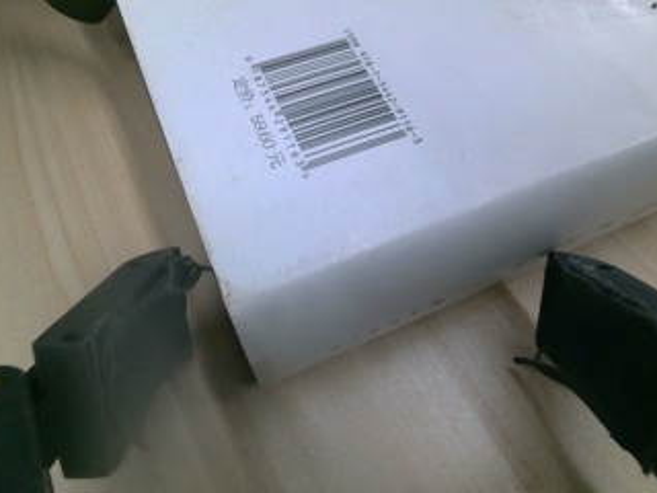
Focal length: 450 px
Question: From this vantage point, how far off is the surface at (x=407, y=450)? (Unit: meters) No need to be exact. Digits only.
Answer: 0.09

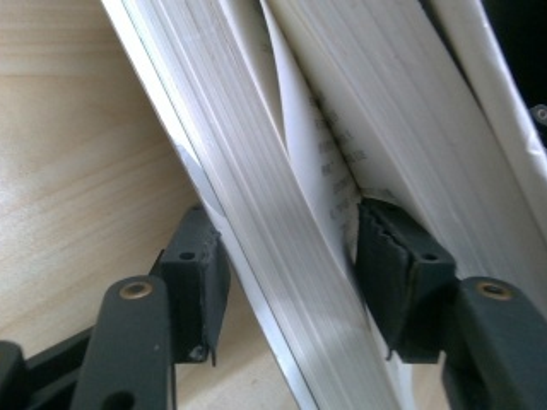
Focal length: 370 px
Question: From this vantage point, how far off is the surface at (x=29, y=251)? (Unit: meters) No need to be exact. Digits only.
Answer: 0.11

